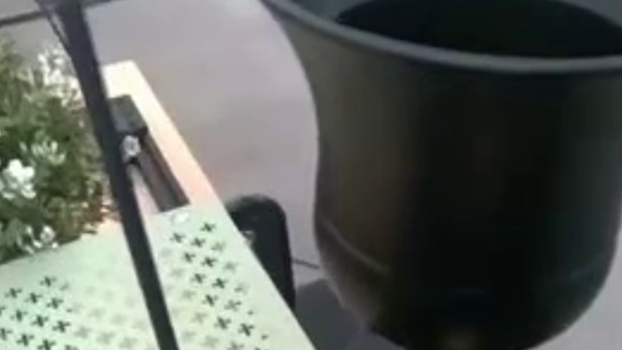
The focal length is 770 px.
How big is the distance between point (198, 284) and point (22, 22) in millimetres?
2639

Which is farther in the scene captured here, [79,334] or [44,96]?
[44,96]

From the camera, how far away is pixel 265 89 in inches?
92.98

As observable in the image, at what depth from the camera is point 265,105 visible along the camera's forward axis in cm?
228.9

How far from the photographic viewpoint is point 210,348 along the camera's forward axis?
32.8 centimetres

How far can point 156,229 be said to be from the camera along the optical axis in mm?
391

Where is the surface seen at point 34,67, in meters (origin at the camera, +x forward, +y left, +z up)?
(0.428, 0.149, 0.057)

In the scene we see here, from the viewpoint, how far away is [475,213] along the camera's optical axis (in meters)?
0.063

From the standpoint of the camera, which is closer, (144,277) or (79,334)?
(144,277)

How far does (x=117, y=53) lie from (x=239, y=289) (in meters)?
2.355

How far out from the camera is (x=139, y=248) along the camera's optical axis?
0.202 m

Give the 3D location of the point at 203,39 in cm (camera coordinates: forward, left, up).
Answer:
(263.1, 35.5, 44.9)

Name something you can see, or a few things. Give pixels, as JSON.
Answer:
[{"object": "black candle stick holder", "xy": [506, 79]}]

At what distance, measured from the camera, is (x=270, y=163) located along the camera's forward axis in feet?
6.765

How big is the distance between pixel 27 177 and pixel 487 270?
0.341 m

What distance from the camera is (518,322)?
69 mm

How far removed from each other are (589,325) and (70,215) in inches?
54.61
